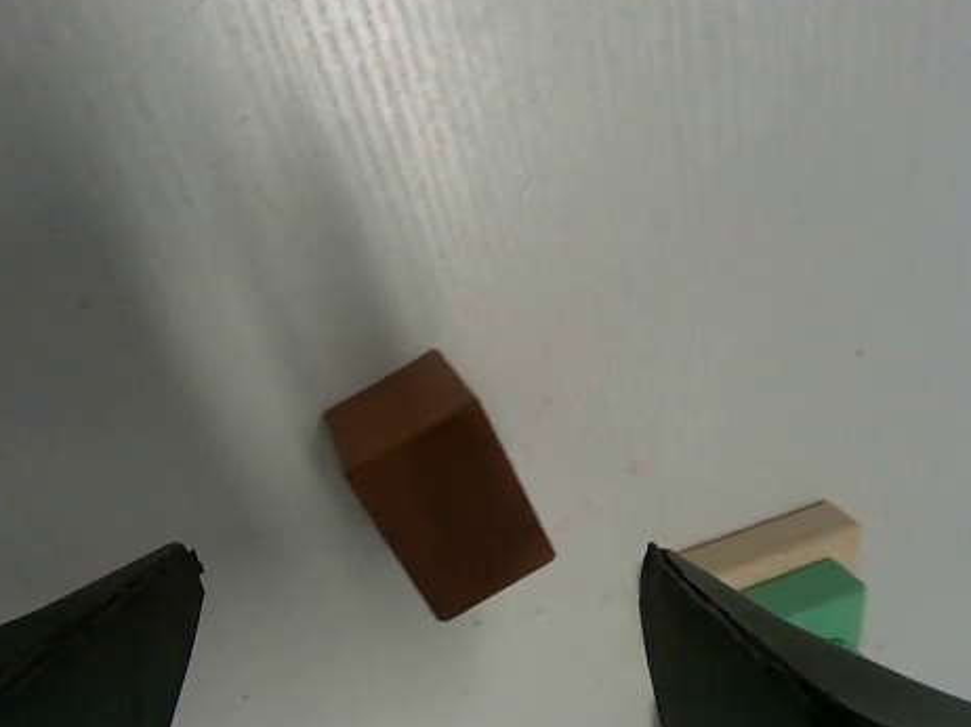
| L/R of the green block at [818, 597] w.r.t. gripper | Right |
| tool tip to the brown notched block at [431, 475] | 2 centimetres |
